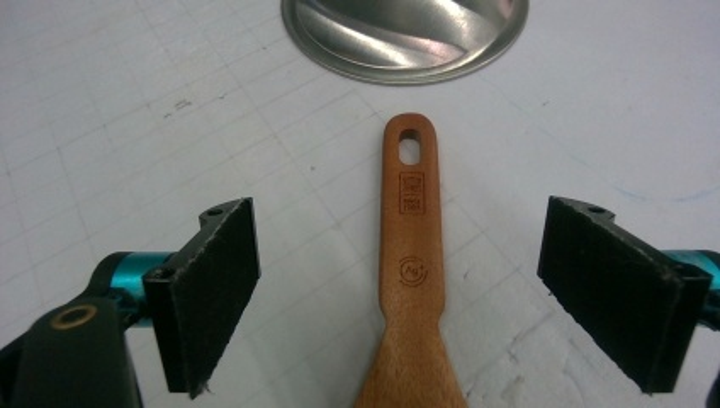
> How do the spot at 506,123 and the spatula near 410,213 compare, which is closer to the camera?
The spatula near 410,213 sits closer.
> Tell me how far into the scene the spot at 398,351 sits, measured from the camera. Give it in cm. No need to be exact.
Roughly 13 cm from the viewpoint.
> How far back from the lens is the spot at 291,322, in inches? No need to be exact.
It's 6 in away.
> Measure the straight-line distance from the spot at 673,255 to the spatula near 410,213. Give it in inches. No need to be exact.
About 4 in.
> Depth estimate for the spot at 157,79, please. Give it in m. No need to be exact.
Roughly 0.21 m.
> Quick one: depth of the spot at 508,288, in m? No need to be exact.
The camera is 0.15 m from the spot at 508,288.
